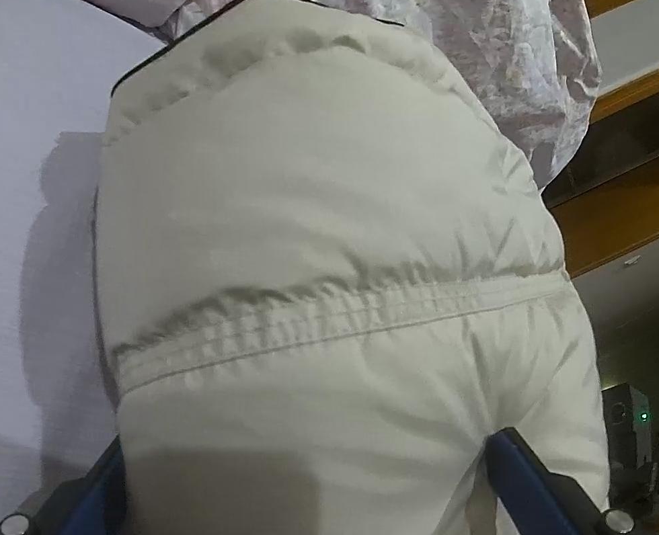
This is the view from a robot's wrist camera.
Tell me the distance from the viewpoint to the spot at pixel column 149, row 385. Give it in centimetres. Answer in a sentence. In this image, the depth of the spot at pixel column 149, row 385 is roughly 8.6 cm.
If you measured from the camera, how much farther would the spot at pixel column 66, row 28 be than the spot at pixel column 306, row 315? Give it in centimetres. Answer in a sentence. In this image, the spot at pixel column 66, row 28 is behind the spot at pixel column 306, row 315 by roughly 7.8 cm.
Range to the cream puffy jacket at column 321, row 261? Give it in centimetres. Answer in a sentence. The cream puffy jacket at column 321, row 261 sits 9.0 cm from the camera.
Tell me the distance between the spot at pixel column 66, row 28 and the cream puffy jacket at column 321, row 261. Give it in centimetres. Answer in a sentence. A string stretched from the spot at pixel column 66, row 28 to the cream puffy jacket at column 321, row 261 would measure 20.8 cm.
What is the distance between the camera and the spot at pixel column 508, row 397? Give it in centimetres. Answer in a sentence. The depth at the spot at pixel column 508, row 397 is 10.7 cm.
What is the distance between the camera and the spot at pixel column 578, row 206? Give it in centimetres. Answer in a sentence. In this image, the depth of the spot at pixel column 578, row 206 is roughly 148.4 cm.
